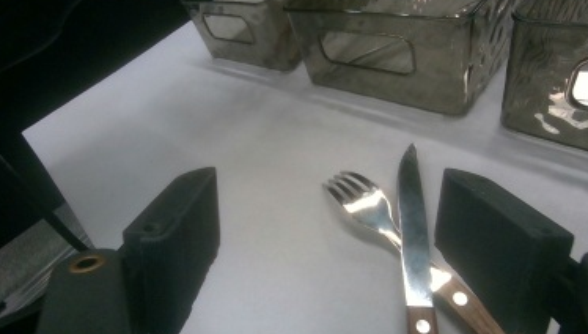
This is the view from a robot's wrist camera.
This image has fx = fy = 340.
deeper of the spot at column 538, row 254 and the fork located at column 362, row 196 = The fork located at column 362, row 196
the wood-handled knife located at column 411, row 213 depth estimate = 0.194 m
3D distance between the wood-handled knife located at column 411, row 213 and the fork located at column 362, row 196 = 0.031 m
more distant: the spot at column 433, row 0 or the spot at column 470, row 89 = The spot at column 433, row 0
distance from the spot at column 274, row 287 to the spot at column 112, row 200 = 0.190 m
the spot at column 112, row 200 camera distance = 0.308 m
est. distance the spot at column 285, row 35 to the spot at column 538, row 254 = 0.312 m
